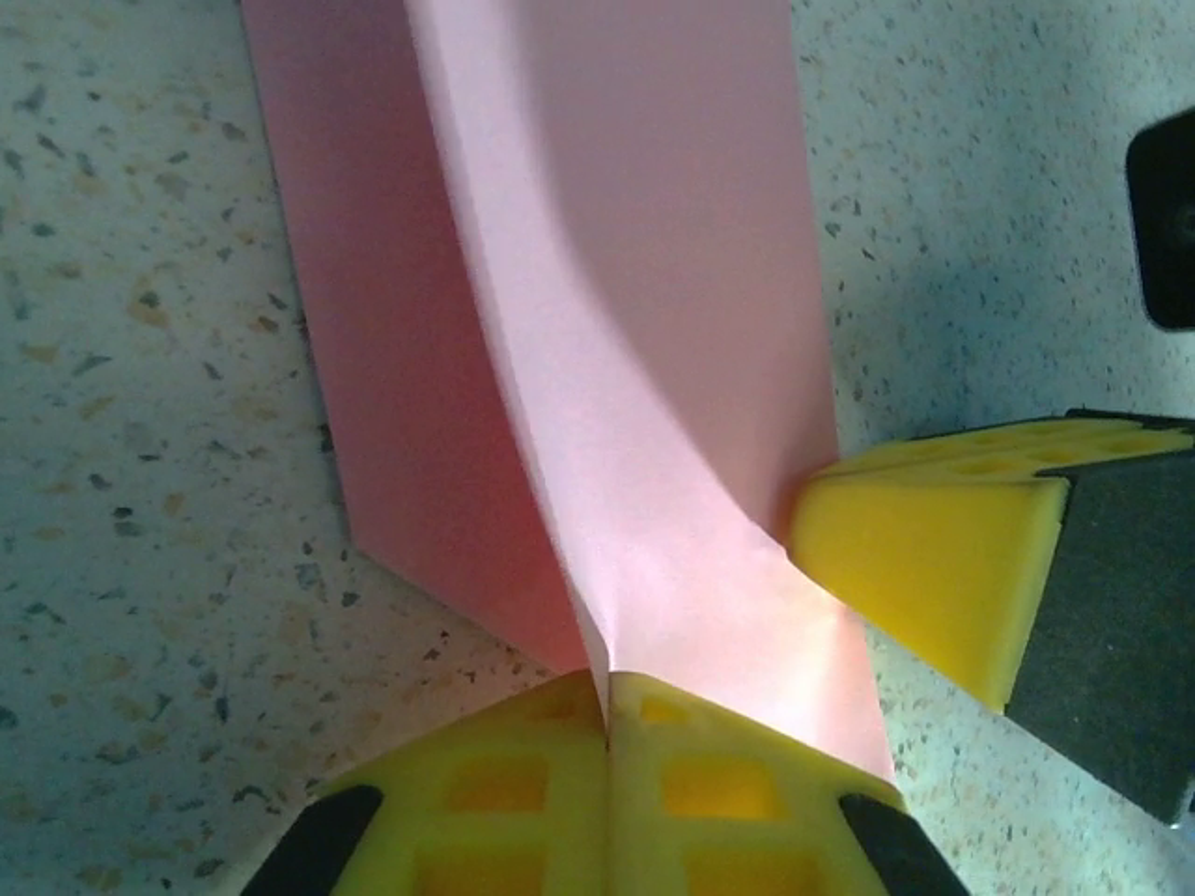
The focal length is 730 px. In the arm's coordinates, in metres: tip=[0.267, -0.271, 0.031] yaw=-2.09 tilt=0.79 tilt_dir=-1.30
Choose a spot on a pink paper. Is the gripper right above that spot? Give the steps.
Pink paper: at (624, 150)
Going straight down, the gripper lands at: (533, 680)
Gap right in the picture ≈ 0.015 m
Gap up in the picture ≈ 0.085 m
Picture right, in the arm's axes = (cos(yaw), sin(yaw)) = (cos(-2.09), sin(-2.09)) = (-0.496, -0.868)
Picture up, in the arm's axes = (-sin(yaw), cos(yaw)) = (0.868, -0.496)
Move = gap right · picture right + gap up · picture up = 0.015 · (-0.496, -0.868) + 0.085 · (0.868, -0.496) = (0.066, -0.055) m
Goal = tip + move = (0.267, -0.271) + (0.066, -0.055) = (0.333, -0.326) m
Distance to move = √(0.066² + (-0.055)²) = 0.086 m
Lined up (within 0.02 m)? 0.086 ≥ 0.02, so no
